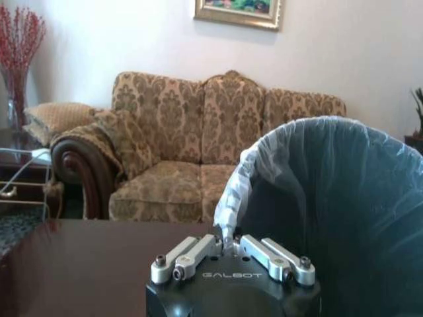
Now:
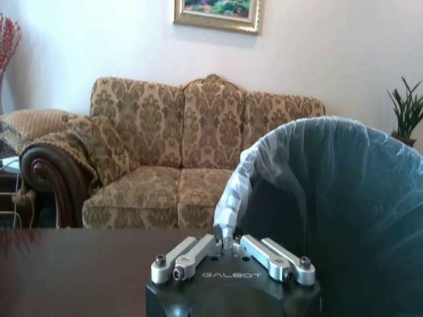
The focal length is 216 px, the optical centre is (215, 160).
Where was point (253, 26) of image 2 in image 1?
[273, 23]
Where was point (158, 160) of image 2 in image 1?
[178, 156]
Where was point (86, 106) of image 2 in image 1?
[108, 100]
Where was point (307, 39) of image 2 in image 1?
[328, 36]
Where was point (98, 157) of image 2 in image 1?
[124, 151]
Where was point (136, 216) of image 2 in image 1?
[162, 210]
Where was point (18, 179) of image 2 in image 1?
[48, 171]
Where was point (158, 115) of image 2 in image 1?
[179, 110]
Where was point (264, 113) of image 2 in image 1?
[284, 110]
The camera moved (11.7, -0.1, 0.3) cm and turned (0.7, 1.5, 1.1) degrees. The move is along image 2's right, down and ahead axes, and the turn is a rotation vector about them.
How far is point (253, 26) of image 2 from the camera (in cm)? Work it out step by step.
Same point in image 1: (273, 23)
Lens distortion: small, but non-square pixels can throw off triangulation
Depth ~ 209.5 cm
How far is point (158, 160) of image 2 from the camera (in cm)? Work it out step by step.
Same point in image 1: (178, 156)
Lens distortion: small
With the camera's turn undone = (178, 156) rotated by (-0.7, -1.5, -1.1) degrees = (172, 159)
Parallax in x = 172 - 158 = 14 px
Pixels from centre = 172 - 215 = -43 px
Depth = (focal length * move right - pixels from centre * move ahead) / parallax = (216 * 11.7 - (-43) * 0.3) / 14 = (2527.2 - (-12.9)) / 14 = 2540.1 / 14 = 181.4 cm
